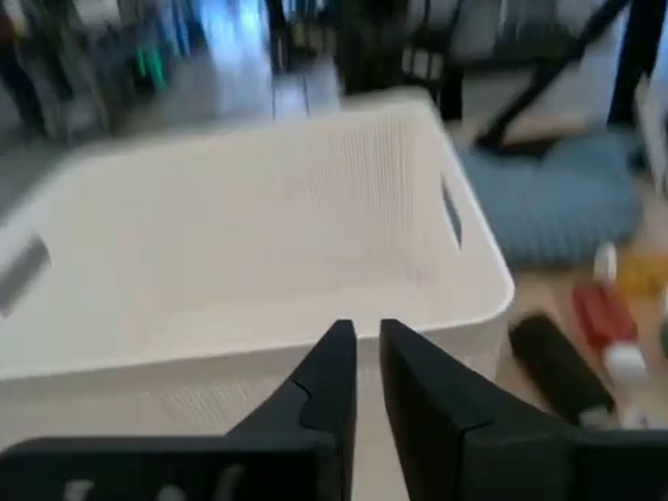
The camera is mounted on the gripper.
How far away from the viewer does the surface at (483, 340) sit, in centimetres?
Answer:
about 18.8 centimetres
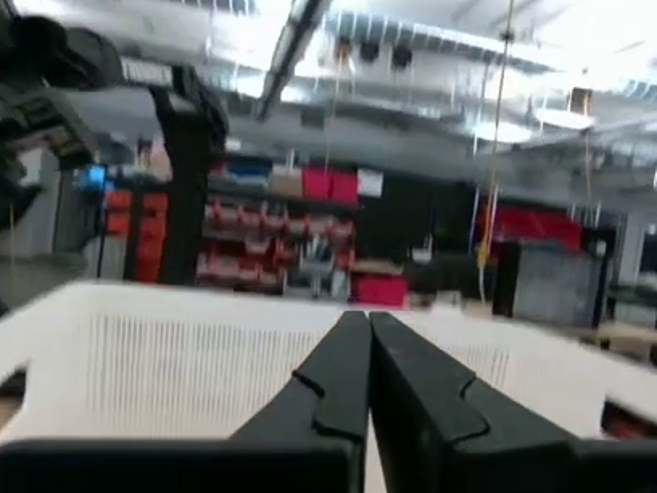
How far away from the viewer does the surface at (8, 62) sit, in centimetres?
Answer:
about 38.8 centimetres
